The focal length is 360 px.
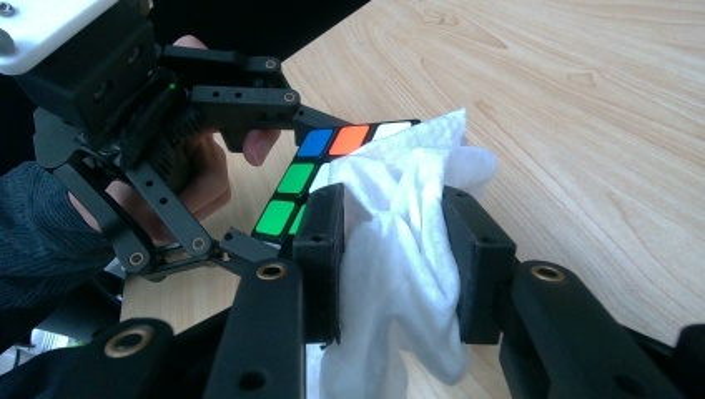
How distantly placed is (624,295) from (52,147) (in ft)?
0.829

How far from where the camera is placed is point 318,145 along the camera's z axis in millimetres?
149

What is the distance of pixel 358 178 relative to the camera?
111 millimetres

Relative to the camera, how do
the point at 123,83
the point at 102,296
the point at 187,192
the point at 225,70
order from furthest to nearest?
the point at 102,296 → the point at 187,192 → the point at 225,70 → the point at 123,83

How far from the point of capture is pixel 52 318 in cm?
41.0

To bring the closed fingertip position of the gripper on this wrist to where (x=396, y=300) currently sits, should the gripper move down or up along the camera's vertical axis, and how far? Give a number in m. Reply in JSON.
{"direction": "down", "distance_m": 0.017}

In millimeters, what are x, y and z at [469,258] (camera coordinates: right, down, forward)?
(25, 12, 75)

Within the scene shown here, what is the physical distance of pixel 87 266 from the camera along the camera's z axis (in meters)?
0.259

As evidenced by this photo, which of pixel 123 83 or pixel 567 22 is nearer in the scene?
pixel 123 83

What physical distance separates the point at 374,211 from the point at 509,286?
0.039 meters

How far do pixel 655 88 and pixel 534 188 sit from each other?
96 millimetres

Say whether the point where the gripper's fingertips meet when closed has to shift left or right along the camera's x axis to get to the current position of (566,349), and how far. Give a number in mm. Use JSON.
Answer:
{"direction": "right", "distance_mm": 21}

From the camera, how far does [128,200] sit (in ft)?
0.531

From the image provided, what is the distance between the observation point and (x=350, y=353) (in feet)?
0.274

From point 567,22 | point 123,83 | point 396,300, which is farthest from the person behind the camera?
point 567,22

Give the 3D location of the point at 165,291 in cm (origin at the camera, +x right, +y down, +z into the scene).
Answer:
(-15.9, 7.9, 30.7)

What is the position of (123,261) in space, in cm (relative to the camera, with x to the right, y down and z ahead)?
(-8.2, 2.3, 13.0)

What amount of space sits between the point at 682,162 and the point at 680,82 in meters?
0.061

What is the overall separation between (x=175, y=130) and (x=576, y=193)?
21.0 centimetres

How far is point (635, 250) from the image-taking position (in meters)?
0.172

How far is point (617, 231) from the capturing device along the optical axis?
0.180 metres

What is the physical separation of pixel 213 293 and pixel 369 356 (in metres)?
0.228

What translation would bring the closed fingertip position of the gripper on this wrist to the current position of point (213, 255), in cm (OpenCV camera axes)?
(-6.2, 1.5, 2.6)

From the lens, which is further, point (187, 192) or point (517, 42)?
point (517, 42)

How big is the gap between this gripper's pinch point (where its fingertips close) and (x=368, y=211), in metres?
0.015

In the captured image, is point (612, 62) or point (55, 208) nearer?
point (55, 208)

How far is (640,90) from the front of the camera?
22.0 centimetres
